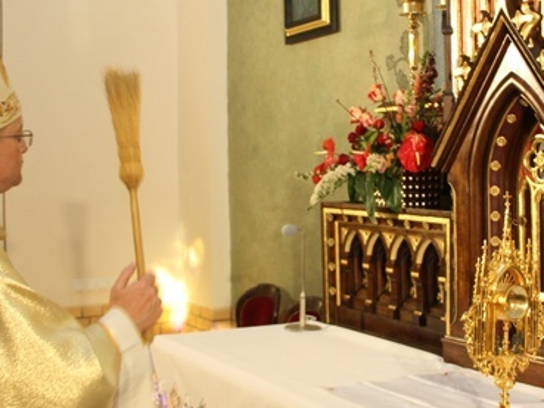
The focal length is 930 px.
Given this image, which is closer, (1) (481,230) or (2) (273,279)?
(1) (481,230)

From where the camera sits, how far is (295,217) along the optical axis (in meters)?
5.82

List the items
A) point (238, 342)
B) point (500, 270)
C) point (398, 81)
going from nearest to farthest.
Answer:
1. point (500, 270)
2. point (238, 342)
3. point (398, 81)

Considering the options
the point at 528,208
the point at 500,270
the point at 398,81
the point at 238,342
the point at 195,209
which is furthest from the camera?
the point at 195,209

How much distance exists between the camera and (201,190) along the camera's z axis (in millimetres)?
6893

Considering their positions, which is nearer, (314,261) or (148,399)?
(148,399)

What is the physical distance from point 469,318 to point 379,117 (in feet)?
5.34

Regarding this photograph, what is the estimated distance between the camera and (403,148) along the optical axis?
350 centimetres

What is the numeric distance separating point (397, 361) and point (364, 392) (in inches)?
20.0

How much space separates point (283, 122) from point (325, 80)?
0.57 meters

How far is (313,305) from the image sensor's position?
4906mm

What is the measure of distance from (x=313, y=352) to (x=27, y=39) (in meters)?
4.26

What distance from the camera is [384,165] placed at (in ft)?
11.8

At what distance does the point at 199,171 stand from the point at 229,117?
48cm

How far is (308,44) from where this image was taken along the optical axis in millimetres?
5689

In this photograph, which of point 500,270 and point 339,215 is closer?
point 500,270

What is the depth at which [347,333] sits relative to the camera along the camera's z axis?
3.72 m

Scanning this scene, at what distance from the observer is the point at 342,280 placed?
13.1ft

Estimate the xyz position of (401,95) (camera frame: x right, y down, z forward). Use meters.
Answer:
(0.52, -0.43, 3.69)

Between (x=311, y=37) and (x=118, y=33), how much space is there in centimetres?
203

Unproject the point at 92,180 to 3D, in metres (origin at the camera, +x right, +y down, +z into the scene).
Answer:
(-1.33, -0.17, 7.04)

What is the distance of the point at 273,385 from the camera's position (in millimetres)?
2850

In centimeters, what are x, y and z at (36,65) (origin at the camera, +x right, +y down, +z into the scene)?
(-168, -99, 683)
